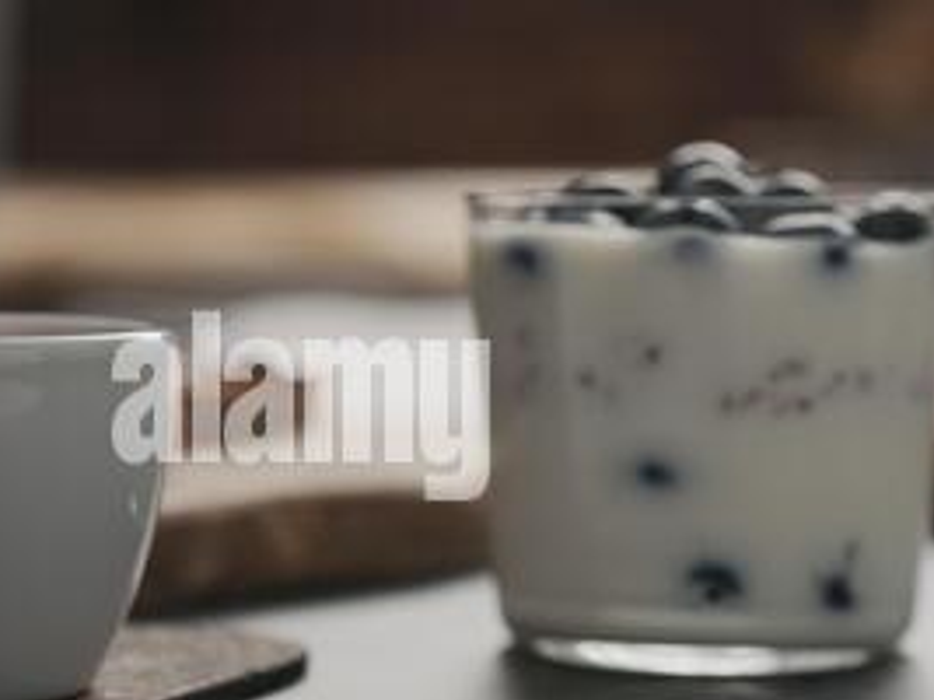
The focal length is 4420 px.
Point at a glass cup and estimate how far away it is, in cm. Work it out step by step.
Position in the image: (708, 432)
Edge pixels: (561, 194), (851, 666)
Apparent span = √((851 - 561)² + (666 - 194)²) = 554 px
True span ≈ 9.0 cm
Distance = focal length × true span / apparent span = 4420 × 9.0 / 554 = 71.8 cm
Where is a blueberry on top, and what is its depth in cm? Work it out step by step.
Position in the image: (690, 215)
Edge pixels: (645, 215), (739, 225)
Apparent span = √((739 - 645)² + (225 - 215)²) = 95 px
True span ≈ 1.5 cm
Distance = focal length × true span / apparent span = 4420 × 1.5 / 95 = 69.8 cm
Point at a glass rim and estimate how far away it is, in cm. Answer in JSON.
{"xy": [725, 201], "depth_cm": 71.0}
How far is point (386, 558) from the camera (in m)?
0.822
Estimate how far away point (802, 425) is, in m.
0.716
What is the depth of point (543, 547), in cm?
72.9
